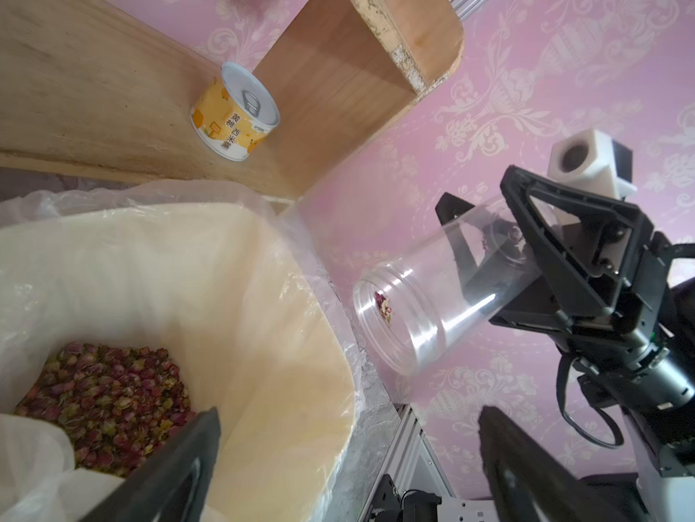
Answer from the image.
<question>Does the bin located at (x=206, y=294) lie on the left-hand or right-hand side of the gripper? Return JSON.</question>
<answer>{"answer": "left"}</answer>
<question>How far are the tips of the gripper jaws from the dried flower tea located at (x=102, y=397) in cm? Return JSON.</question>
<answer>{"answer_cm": 33.0}</answer>
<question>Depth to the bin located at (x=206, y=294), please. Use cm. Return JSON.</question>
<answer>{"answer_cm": 30.1}</answer>
